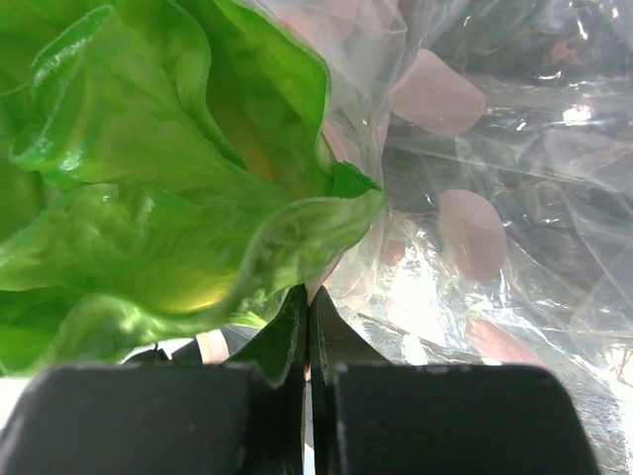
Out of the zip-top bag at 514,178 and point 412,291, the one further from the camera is point 412,291.
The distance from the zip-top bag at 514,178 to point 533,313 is 49 mm.
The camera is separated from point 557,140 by 104 mm.
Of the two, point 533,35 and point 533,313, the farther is point 533,313.
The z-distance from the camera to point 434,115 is 130 mm.
